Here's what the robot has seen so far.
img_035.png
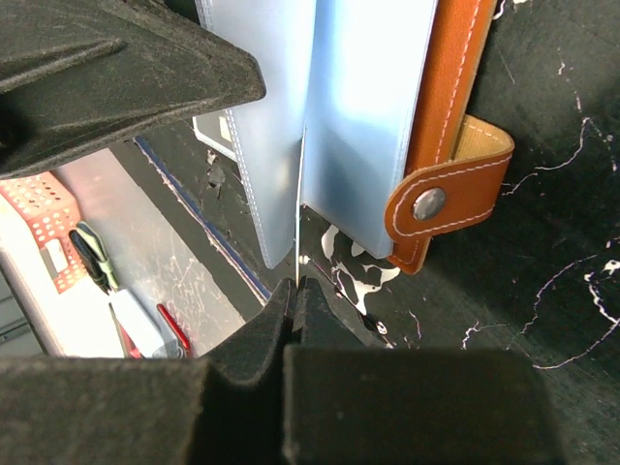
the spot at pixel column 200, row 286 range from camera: 15 inches.
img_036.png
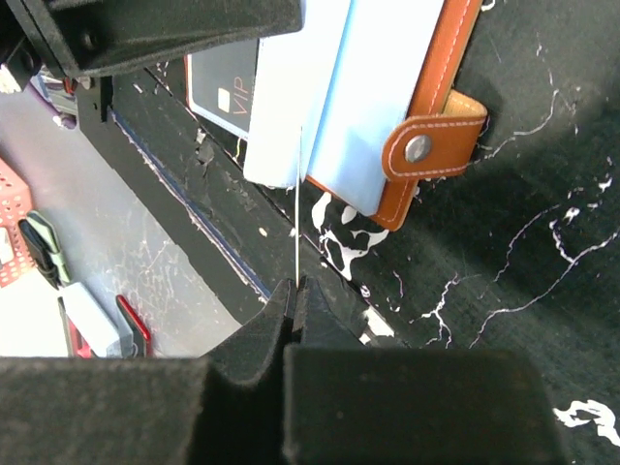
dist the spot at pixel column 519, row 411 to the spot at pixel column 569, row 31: 5 inches.
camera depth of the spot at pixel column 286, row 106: 7 inches.
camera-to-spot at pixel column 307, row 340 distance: 3 inches.
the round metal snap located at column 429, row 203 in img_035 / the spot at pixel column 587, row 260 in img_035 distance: 2 inches.
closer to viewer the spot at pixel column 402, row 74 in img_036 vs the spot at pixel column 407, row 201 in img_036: The spot at pixel column 402, row 74 in img_036.
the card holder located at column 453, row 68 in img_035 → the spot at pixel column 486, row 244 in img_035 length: 2 inches.
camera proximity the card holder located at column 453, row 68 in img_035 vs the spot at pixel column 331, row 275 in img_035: The card holder located at column 453, row 68 in img_035.
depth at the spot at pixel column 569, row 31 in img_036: 5 inches.
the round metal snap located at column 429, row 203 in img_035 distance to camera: 4 inches.
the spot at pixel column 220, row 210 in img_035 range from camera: 11 inches.
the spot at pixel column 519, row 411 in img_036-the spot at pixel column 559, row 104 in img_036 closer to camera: The spot at pixel column 519, row 411 in img_036.
